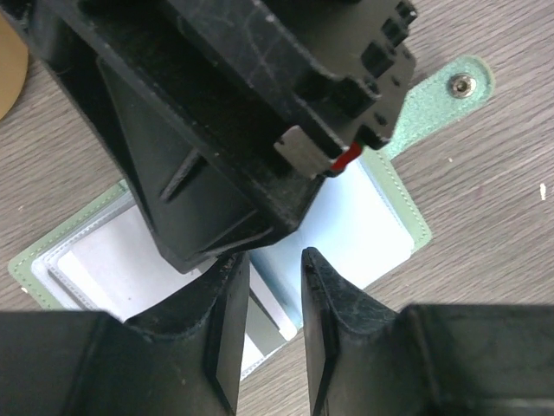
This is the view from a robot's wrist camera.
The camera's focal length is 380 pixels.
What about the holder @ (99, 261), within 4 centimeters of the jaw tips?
No

